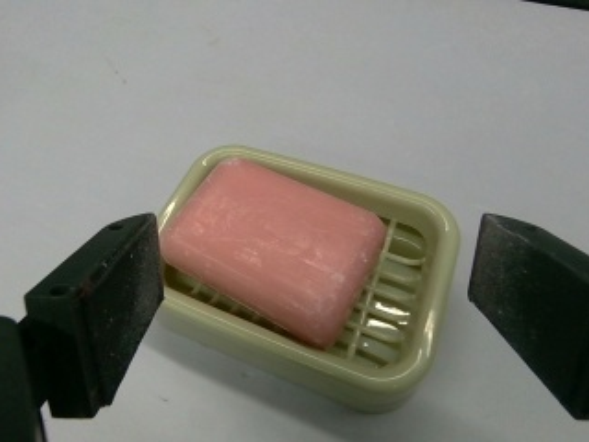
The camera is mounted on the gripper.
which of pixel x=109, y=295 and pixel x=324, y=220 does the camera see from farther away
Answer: Pixel x=324, y=220.
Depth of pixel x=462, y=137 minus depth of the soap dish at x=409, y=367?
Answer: 9.5 centimeters.
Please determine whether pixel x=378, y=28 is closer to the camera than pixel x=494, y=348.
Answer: No.
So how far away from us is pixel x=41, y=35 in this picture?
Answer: 31.0 centimeters.
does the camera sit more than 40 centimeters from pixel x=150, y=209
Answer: No.
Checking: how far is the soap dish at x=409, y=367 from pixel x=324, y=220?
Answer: 5.8 centimeters.
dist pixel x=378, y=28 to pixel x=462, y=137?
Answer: 11.4 centimeters.
